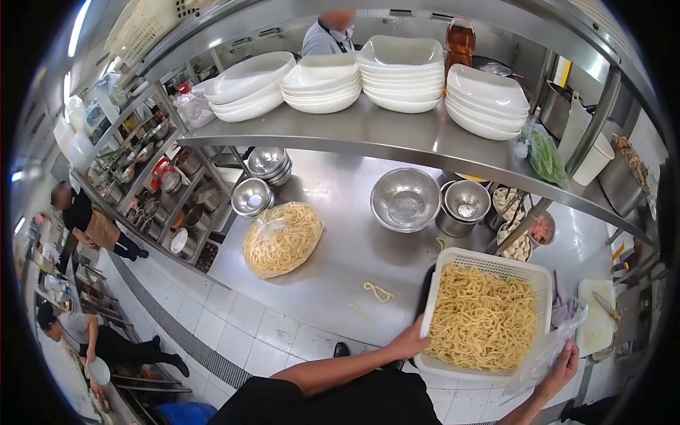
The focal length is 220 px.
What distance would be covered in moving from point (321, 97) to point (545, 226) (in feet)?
2.86

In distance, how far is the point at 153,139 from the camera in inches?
32.06

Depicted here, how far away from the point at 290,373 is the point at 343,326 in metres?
0.29

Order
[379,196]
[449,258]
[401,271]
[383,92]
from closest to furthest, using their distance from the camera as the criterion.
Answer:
[383,92] → [449,258] → [401,271] → [379,196]

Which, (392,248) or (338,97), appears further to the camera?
(392,248)

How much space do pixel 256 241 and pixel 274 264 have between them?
0.10 metres

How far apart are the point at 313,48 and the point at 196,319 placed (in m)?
2.24

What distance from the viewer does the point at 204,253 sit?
1577mm

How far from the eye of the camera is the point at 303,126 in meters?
0.46

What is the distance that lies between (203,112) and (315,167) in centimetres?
60.6

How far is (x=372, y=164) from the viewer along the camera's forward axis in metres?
0.94

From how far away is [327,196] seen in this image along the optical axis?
2.913 ft

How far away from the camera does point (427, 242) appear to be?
2.361ft

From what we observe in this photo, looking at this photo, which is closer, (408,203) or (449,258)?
(449,258)

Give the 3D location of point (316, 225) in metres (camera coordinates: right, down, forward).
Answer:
(-0.092, 0.044, 0.731)

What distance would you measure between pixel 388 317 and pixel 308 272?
0.31 m

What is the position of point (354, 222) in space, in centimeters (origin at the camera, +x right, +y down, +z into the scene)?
(3.9, 3.5, 78.8)

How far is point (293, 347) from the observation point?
1.29m

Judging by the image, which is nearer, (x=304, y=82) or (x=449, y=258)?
(x=304, y=82)

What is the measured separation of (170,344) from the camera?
1270mm

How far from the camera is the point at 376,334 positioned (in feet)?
1.89

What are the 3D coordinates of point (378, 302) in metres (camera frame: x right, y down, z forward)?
(0.107, 0.276, 0.622)

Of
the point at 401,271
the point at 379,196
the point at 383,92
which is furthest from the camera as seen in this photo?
the point at 379,196
